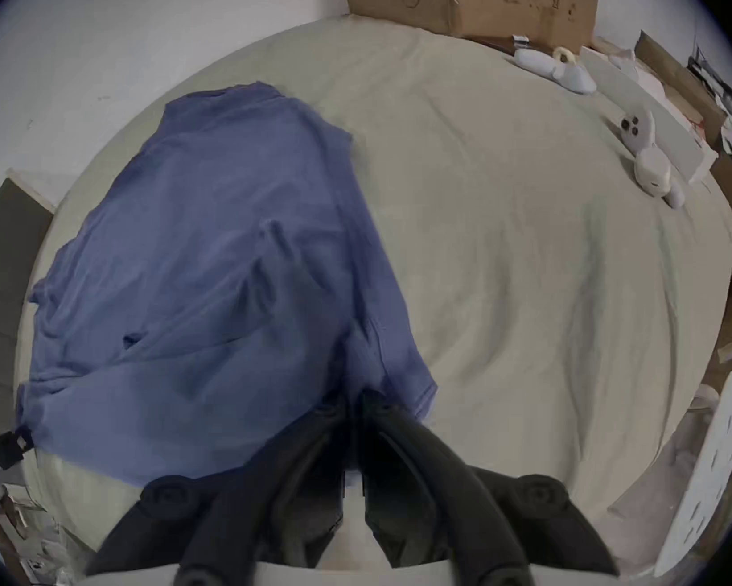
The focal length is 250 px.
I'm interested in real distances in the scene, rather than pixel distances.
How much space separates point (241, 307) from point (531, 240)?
0.179 meters

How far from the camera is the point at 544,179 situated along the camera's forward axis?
0.143m

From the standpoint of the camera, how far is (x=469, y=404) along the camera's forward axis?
0.341 ft

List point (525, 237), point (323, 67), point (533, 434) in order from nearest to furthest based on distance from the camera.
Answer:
1. point (533, 434)
2. point (525, 237)
3. point (323, 67)

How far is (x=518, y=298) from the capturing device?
0.389ft

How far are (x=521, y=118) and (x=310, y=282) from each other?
0.241 m

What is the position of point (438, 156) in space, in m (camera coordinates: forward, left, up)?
(0.160, -0.053, 0.097)

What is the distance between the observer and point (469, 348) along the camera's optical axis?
113mm

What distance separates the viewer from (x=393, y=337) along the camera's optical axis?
0.120m

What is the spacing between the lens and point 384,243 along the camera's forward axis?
0.456ft

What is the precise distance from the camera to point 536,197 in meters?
0.139

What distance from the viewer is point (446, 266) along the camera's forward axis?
0.425 feet

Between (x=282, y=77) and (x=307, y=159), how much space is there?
24.2cm

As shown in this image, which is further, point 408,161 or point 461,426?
point 408,161

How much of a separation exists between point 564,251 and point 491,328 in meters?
0.073

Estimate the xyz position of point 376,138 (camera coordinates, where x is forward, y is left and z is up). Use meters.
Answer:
(0.174, -0.010, 0.120)

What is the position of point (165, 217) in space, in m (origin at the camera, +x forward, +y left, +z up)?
(0.171, 0.176, 0.067)

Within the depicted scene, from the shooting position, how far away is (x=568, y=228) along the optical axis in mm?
128

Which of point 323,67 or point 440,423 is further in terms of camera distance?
point 323,67

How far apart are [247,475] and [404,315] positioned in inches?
3.76

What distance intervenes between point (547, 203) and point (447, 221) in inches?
3.04

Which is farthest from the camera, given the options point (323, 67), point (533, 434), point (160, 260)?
point (323, 67)

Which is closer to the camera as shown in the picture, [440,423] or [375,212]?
[440,423]
